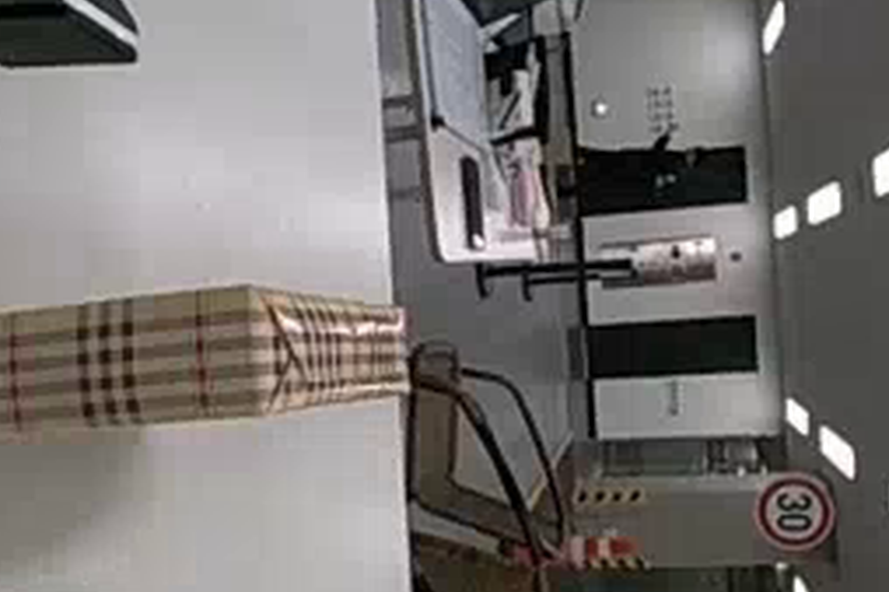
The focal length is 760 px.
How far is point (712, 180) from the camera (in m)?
9.56
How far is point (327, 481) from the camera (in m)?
0.45
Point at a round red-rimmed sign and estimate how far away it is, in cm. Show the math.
Position in the image: (796, 502)
Edges: (757, 513), (834, 513)
Span in pixels = 834 - 757 = 77 px
Real span ≈ 44.8 cm
Depth = focal length × real span / span in pixels = 760 × 44.8 / 77 = 442.2 cm
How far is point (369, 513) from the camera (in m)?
0.51
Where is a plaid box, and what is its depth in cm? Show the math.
Position in the image: (246, 352)
Edges: (138, 299), (149, 421)
Span in pixels = √((149 - 138)² + (421 - 299)²) = 122 px
Real span ≈ 2.9 cm
Depth = focal length × real span / span in pixels = 760 × 2.9 / 122 = 18.1 cm
